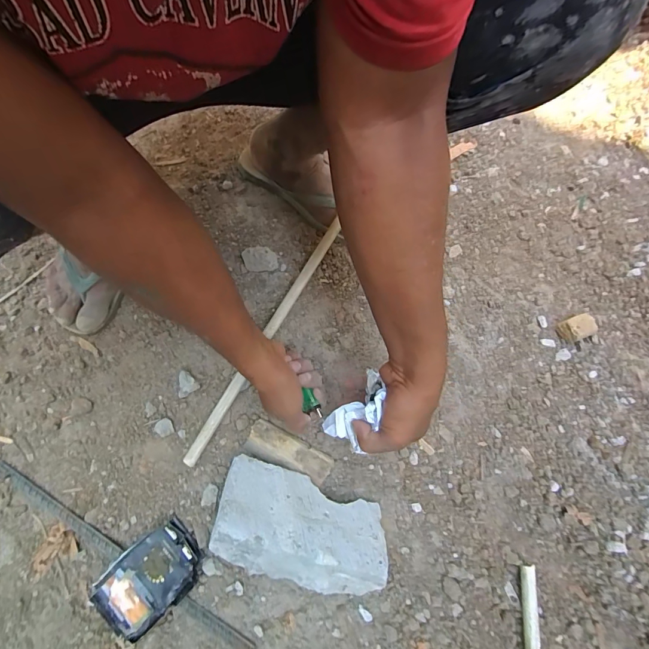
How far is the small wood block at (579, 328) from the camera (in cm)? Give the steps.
Endpoints: (558, 335), (595, 319)
True size ≈ 6.5 cm
Size in pixels = sqrt((595 - 558)^2 + (335 - 319)^2) = 40 px
Focal length ≈ 370 px
Distance from the camera = focal length * true size / size in pixels = 370 * 6.5 / 40 = 60.1 cm
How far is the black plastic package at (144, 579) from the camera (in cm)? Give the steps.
Endpoints: (104, 620), (193, 536)
True size ≈ 14.2 cm
Size in pixels = sqrt((193 - 104)^2 + (620 - 536)^2) = 122 px
Distance from the camera = focal length * true size / size in pixels = 370 * 14.2 / 122 = 43.1 cm
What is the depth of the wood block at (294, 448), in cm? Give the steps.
Endpoints: (249, 431), (330, 472)
True size ≈ 12.0 cm
Size in pixels = sqrt((330 - 249)^2 + (472 - 431)^2) = 91 px
Distance from the camera = focal length * true size / size in pixels = 370 * 12.0 / 91 = 48.8 cm
